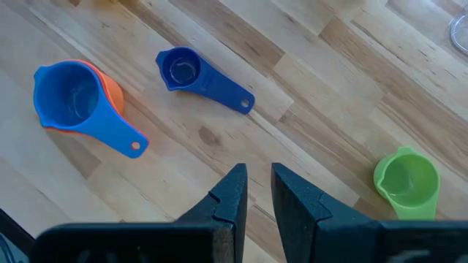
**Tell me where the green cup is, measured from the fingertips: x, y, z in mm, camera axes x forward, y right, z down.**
190, 204, 41

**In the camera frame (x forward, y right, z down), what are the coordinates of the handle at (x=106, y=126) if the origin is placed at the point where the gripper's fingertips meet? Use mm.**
152, -157, -24

